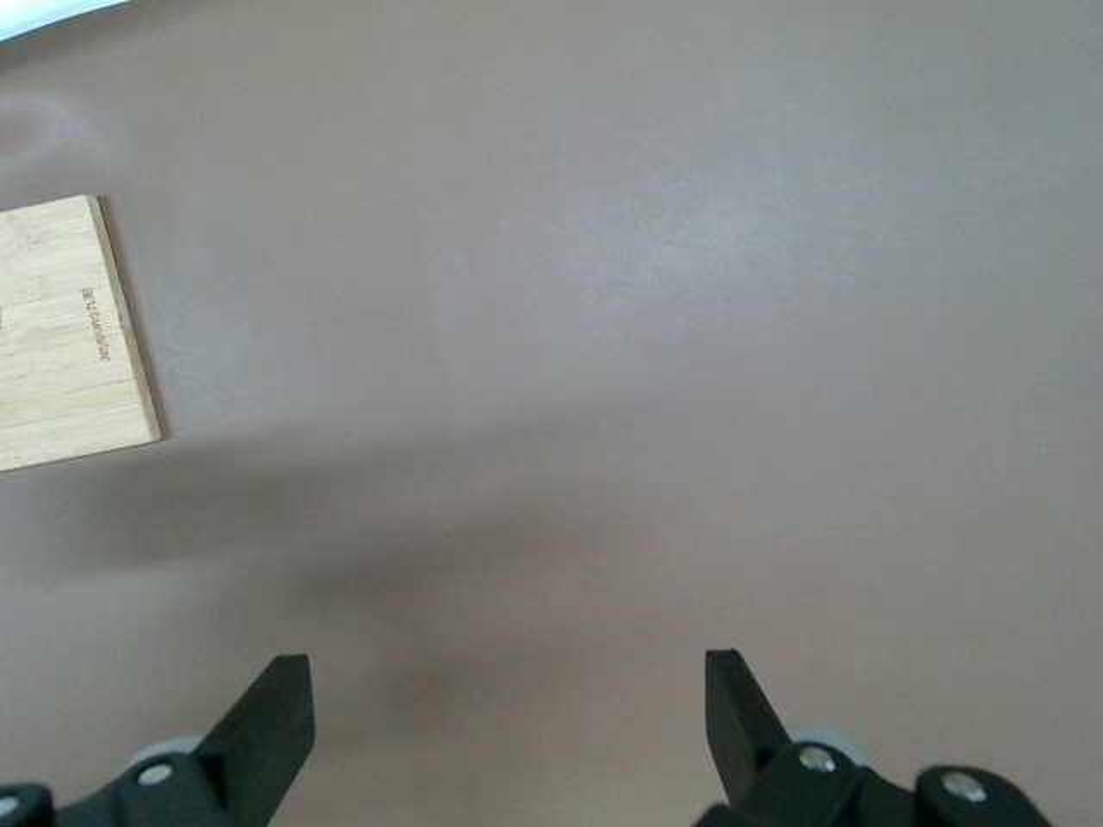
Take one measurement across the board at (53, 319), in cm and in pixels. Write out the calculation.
Real size: about 23.7 cm
Endpoints: (31, 207), (81, 456)
Size in the image = sqrt((81 - 31)^2 + (456 - 207)^2) = 254 px
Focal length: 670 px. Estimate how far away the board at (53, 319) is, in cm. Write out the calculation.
Depth = focal length * real size / size in the image = 670 * 23.7 / 254 = 62.5 cm
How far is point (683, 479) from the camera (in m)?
0.630
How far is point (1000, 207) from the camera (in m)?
0.580
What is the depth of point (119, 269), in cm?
63.4
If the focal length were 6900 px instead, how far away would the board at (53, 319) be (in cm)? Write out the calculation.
Depth = focal length * real size / size in the image = 6900 * 23.7 / 254 = 643.8 cm
